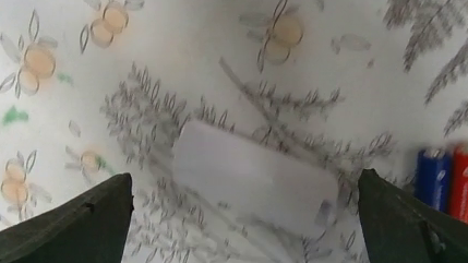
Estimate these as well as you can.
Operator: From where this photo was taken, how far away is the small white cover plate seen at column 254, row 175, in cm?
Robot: 15.9 cm
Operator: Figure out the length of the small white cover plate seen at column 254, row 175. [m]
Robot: 0.066 m
